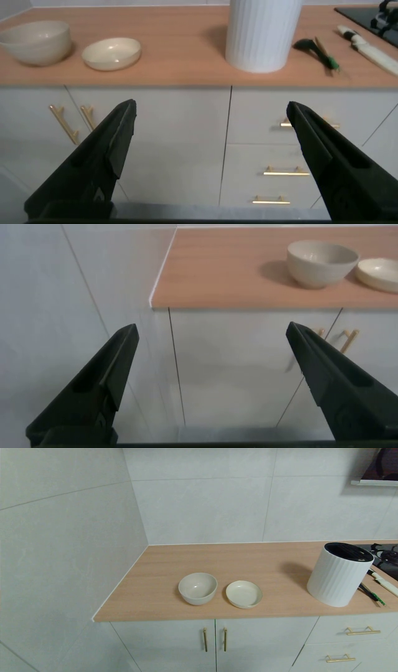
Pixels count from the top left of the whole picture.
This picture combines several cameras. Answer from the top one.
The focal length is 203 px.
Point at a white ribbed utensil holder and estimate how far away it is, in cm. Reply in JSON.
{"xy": [262, 31], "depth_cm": 36.8}
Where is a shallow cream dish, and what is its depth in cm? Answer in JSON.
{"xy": [111, 53], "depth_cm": 50.2}
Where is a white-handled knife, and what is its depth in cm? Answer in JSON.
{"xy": [367, 47], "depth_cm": 49.6}
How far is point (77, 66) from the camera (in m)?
0.466
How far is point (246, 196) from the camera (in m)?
0.859
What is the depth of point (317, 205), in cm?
90.0
